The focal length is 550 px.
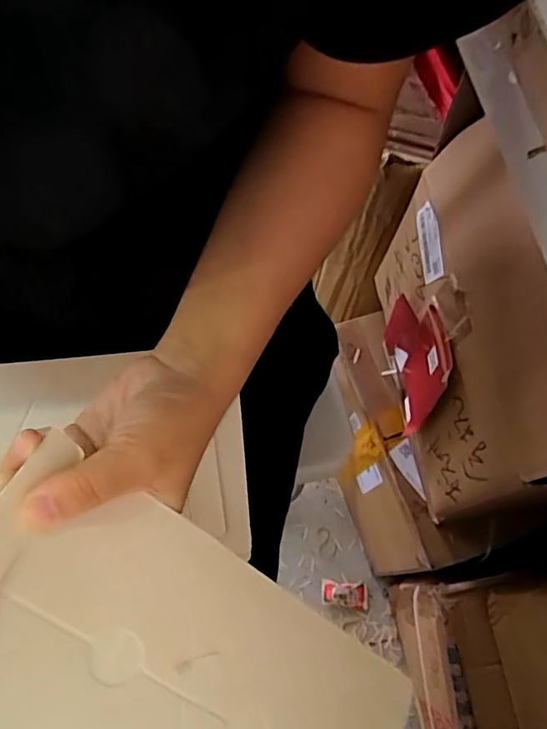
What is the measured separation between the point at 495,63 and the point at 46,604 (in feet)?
1.15

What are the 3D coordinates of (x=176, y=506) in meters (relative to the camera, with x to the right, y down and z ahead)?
(-0.045, 0.067, 0.241)

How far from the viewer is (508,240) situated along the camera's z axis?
0.46 metres

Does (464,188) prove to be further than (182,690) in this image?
Yes

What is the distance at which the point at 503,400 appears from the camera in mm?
473

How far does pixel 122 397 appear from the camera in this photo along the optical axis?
0.843 feet

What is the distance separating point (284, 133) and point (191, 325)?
116 millimetres

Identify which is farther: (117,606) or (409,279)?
(409,279)

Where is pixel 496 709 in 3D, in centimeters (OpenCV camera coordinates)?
(24.1, 37.9, 56.3)

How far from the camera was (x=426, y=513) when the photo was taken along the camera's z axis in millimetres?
644

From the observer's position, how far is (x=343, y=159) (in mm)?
307

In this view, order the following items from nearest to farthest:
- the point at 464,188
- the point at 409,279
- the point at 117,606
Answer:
the point at 117,606
the point at 464,188
the point at 409,279

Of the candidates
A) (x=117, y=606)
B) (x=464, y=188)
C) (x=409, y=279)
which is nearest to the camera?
(x=117, y=606)

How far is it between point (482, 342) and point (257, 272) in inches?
11.35

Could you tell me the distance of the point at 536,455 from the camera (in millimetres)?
436

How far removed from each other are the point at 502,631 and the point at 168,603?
1.651 ft

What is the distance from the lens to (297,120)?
30.5cm

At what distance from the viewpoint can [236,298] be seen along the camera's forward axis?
27.9cm

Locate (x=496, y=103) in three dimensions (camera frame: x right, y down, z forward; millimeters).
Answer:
(125, -143, 339)

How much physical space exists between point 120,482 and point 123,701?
8.7cm

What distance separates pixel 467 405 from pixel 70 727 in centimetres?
44.2

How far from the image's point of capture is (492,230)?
1.584ft
